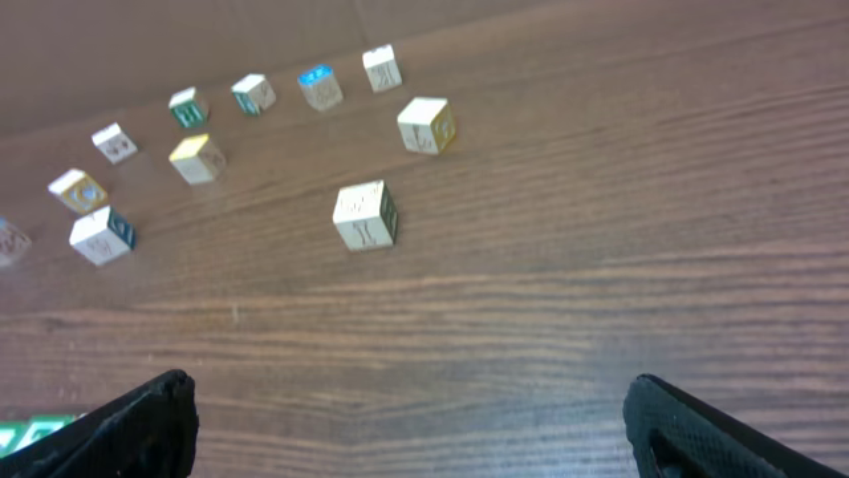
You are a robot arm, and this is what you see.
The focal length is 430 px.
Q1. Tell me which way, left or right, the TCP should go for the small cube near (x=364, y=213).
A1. left

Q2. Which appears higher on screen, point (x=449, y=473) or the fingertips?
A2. the fingertips

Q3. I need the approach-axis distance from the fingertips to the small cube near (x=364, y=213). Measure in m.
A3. approx. 0.168 m

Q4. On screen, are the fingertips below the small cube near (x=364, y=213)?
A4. yes

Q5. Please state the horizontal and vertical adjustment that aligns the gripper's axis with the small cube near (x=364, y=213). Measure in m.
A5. 0.035 m left, 0.023 m down

